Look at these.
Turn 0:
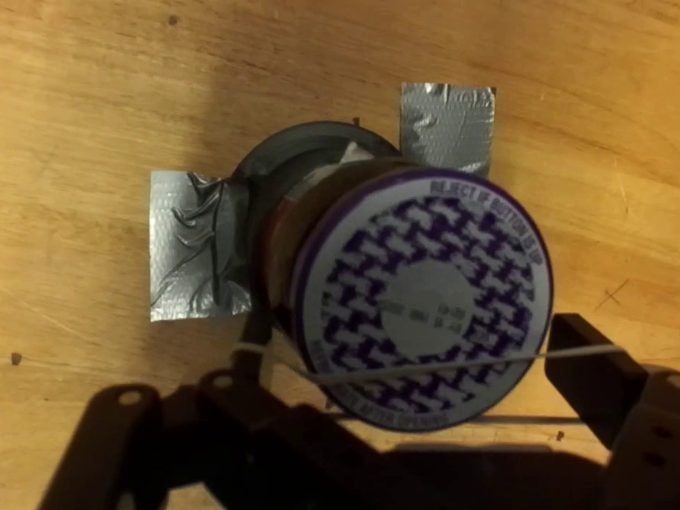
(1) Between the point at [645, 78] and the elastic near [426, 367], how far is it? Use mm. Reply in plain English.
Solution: Looks like 234 mm.
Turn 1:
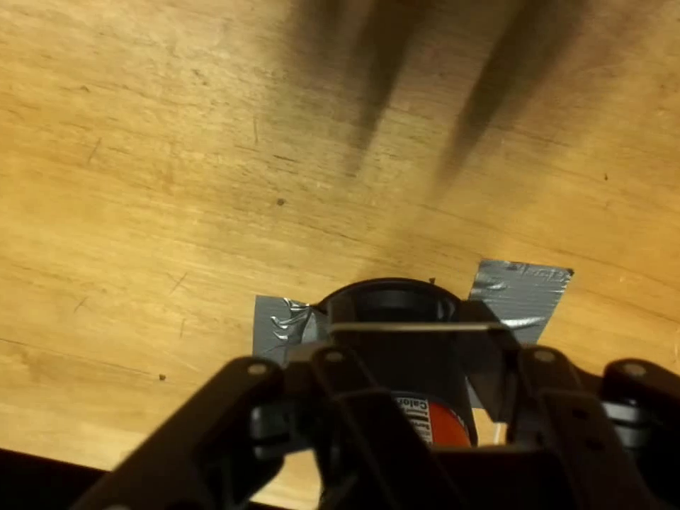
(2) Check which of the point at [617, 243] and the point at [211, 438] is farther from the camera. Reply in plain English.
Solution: Looks like the point at [617, 243].
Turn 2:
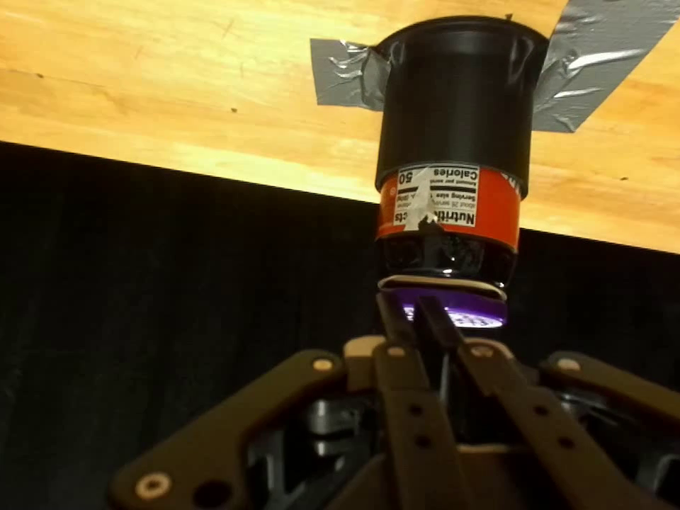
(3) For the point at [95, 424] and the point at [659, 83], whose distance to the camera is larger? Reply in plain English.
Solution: I think the point at [95, 424].
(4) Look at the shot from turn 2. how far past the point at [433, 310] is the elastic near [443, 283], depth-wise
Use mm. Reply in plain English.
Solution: The elastic near [443, 283] is 85 mm farther back.
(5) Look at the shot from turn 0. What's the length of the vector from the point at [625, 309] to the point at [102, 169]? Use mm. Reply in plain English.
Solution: I'd say 282 mm.
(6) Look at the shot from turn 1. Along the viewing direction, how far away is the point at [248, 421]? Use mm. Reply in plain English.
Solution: Depth: 105 mm.
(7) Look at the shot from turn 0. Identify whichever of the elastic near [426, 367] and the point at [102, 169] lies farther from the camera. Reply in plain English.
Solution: Looks like the point at [102, 169].
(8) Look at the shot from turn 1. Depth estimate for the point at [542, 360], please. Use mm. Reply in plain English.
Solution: I'd estimate 126 mm.
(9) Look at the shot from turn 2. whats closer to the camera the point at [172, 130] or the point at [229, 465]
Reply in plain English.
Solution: The point at [229, 465] is closer.
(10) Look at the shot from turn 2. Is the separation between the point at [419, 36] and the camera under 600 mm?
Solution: Yes.
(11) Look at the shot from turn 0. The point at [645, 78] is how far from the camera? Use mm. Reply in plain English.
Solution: Roughly 275 mm.
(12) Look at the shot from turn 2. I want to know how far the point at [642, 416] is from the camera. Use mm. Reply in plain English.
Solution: About 106 mm from the camera.
